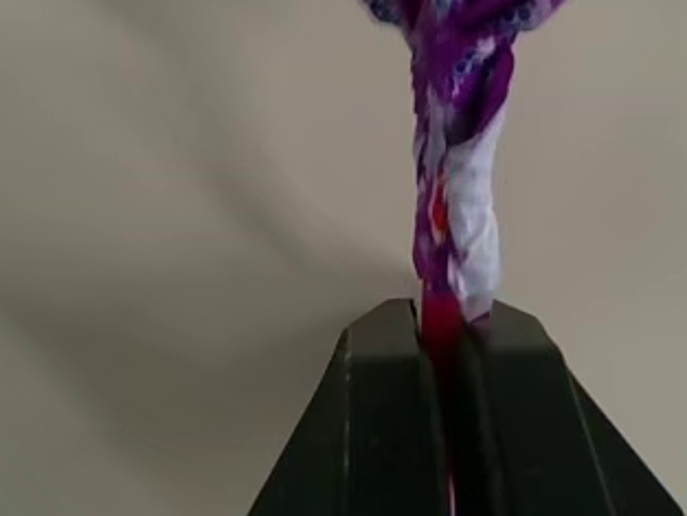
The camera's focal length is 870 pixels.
- What's the z-distance of the spot at (547, 497) from the camera (centimeters)?
- 6.4 centimeters
- What's the depth of the spot at (170, 293) in this frame (centimeters)?
- 10.4 centimeters
- Tell me the distance from the viewpoint to the spot at (503, 323). Answer in centimeters.
- 8.2 centimeters
- Where along the depth axis is the spot at (145, 38), counting from the camera (centimeters)?
- 10.4 centimeters
- Can you see whether the spot at (310, 273) or the spot at (479, 146) is farther from the camera?
- The spot at (310, 273)
- distance camera the spot at (451, 91)
Answer in centimeters.
- 7.9 centimeters
- Can you measure the spot at (503, 323) to the spot at (145, 38) (centimeters)?
- 5.5 centimeters
